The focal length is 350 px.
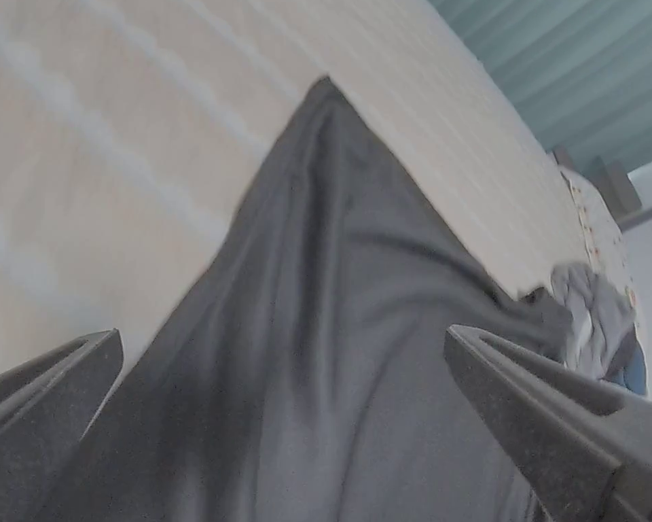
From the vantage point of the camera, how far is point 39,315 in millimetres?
121

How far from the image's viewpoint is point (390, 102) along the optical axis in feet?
1.284

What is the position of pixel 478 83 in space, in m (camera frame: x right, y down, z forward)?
(0.415, -0.440, 0.816)

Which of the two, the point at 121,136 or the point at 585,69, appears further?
the point at 585,69

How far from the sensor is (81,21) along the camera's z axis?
0.493ft

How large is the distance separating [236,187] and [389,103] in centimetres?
26.4

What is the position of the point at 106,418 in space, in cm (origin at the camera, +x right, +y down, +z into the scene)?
(-8.7, 7.0, 12.9)

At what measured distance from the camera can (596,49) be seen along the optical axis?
1.083 meters

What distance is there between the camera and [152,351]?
5.91 inches

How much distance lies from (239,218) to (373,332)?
12.0cm

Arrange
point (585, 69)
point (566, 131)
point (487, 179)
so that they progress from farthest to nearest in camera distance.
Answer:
point (566, 131) > point (585, 69) > point (487, 179)

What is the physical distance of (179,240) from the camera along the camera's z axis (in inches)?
6.84

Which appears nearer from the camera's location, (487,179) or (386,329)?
(386,329)

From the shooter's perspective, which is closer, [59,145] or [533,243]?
[59,145]

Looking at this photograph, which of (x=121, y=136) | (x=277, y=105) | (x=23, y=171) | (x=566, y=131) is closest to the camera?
(x=23, y=171)

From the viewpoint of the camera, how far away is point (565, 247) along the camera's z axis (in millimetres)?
813

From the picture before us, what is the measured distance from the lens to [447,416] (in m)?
0.281

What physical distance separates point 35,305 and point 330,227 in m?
0.177

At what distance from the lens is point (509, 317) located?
40.5cm

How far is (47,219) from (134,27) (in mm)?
145

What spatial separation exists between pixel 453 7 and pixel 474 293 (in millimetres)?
1306

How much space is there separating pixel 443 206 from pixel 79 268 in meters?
0.354

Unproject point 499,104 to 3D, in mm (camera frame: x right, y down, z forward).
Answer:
(524, -430, 920)
